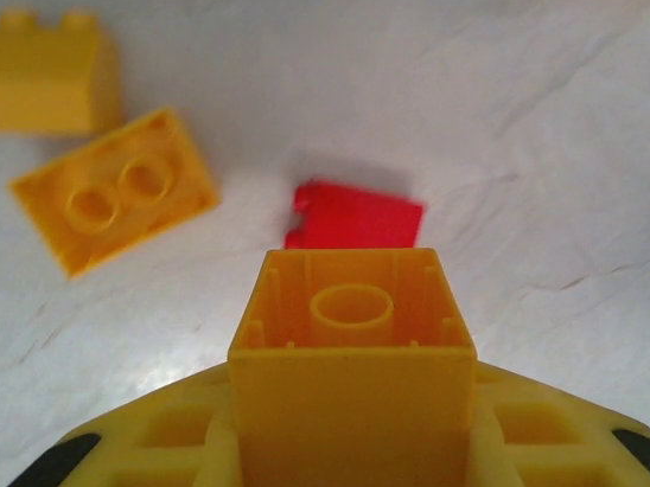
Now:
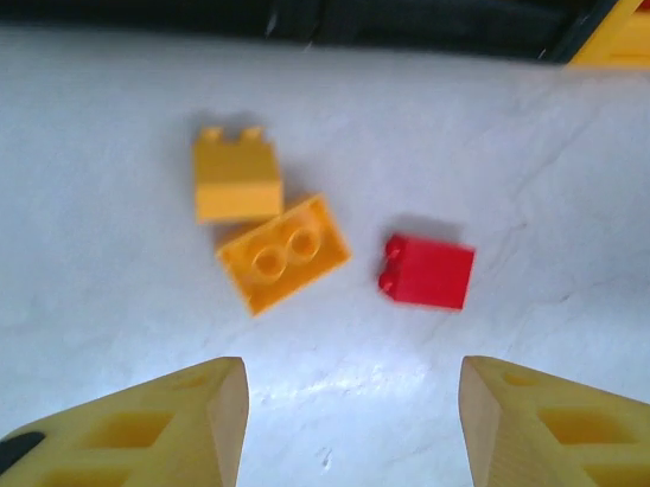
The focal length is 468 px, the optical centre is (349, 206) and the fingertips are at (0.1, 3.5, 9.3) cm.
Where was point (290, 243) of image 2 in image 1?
[124, 177]
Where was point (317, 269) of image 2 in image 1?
[167, 217]
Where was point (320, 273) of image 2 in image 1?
[172, 222]
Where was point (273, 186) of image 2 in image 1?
[78, 86]
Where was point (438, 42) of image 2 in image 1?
out of view
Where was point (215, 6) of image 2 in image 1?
out of view
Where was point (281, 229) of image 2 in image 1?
[109, 155]
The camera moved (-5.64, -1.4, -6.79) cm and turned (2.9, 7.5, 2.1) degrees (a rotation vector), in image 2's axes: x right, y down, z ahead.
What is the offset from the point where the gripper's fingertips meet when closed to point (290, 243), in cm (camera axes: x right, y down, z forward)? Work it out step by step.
Same point in image 1: (124, 177)
Lens distortion: small
Corrected for the turn = (124, 177) rotated by (-2.9, -7.5, -2.1) degrees = (43, 210)
Parallax in x = 43 - 290 = -247 px
Pixels from centre = 43 - 349 = -306 px
Depth = (focal length · move right - pixels from centre · move ahead) / parallax = (468 · (-5.64) - (-306) · (-6.79)) / (-247) = (-2639.52 - 2077.74) / (-247) = -4717.26 / (-247) = 19.1 cm
Right of the camera = (x - centre x) · depth / focal length = (290 - 349) · 19.1 / 468 = -2.4 cm
Down from the camera = (y - centre y) · depth / focal length = (243 - 206) · 19.1 / 468 = 1.5 cm
From the fingertips = (right, down, depth) - fingertips = (-2.4, 1.5, 19.1) - (0.1, 3.5, 9.3) = (-2.5, -2.0, 9.8) cm
If I closed now, would that point be between the fingertips? no
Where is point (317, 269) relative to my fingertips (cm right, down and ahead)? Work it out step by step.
Same point in image 1: (167, 217)
Lens distortion: small
Corrected for the turn = (167, 217) rotated by (-2.9, -7.5, -2.1) degrees = (93, 251)
Parallax in x = 93 - 317 = -224 px
Pixels from centre = 93 - 349 = -256 px
Depth = (focal length · move right - pixels from centre · move ahead) / parallax = (468 · (-5.64) - (-256) · (-6.79)) / (-224) = (-2639.52 - 1738.24) / (-224) = -4377.76 / (-224) = 19.5 cm
Right of the camera = (x - centre x) · depth / focal length = (317 - 349) · 19.5 / 468 = -1.3 cm
Down from the camera = (y - centre y) · depth / focal length = (269 - 206) · 19.5 / 468 = 2.6 cm
From the fingertips = (right, down, depth) - fingertips = (-1.3, 2.6, 19.5) - (0.1, 3.5, 9.3) = (-1.4, -0.9, 10.2) cm
If I closed now, would that point be between the fingertips? no
